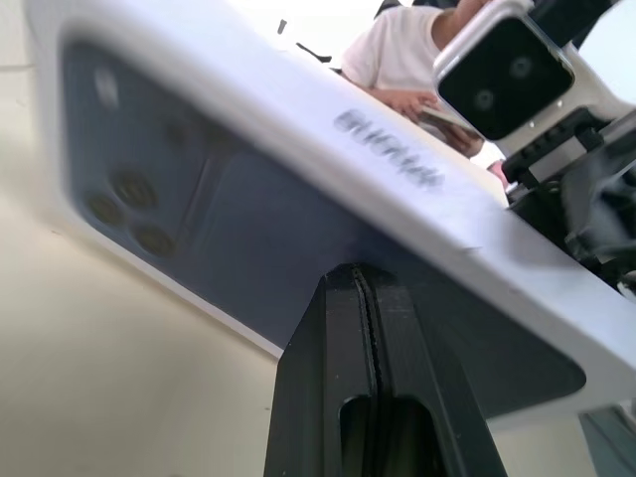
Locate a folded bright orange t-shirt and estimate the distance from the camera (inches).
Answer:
No folded bright orange t-shirt in view, so I can't say.
